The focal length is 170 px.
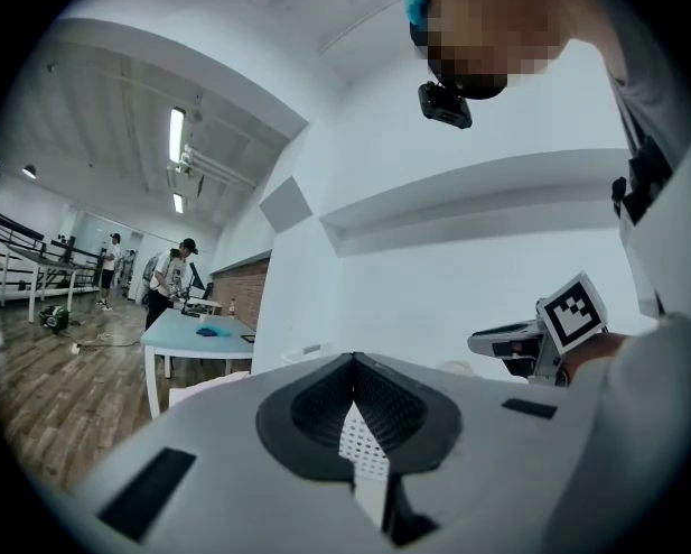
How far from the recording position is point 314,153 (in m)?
0.74

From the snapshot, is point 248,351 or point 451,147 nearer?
point 451,147

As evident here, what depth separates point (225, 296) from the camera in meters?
2.48

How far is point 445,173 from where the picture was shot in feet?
1.27

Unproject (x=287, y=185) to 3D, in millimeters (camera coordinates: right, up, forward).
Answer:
(-273, 425, 707)

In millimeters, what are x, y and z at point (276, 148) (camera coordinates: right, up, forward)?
(-996, 1815, 1949)

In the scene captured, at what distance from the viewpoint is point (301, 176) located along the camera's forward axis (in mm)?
687

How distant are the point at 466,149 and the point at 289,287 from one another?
2.654 feet

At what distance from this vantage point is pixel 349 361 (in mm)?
96

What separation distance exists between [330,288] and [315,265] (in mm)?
138

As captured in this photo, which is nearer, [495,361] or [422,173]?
[495,361]

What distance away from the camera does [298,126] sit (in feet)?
2.73

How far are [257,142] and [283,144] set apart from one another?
0.41 m

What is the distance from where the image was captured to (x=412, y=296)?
547mm

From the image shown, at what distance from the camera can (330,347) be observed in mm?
497

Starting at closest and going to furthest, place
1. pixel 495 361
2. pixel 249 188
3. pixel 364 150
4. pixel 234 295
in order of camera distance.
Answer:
pixel 495 361 → pixel 364 150 → pixel 234 295 → pixel 249 188

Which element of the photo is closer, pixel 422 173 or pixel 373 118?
pixel 422 173

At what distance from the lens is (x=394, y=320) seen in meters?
0.57

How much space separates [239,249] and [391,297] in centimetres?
207.5

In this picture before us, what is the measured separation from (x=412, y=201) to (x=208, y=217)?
18.384 ft

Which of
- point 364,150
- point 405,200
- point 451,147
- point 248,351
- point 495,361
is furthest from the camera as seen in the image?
point 248,351

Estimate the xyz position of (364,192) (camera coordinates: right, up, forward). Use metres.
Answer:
(0.070, 0.314, 0.582)

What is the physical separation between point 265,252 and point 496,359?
1450 mm
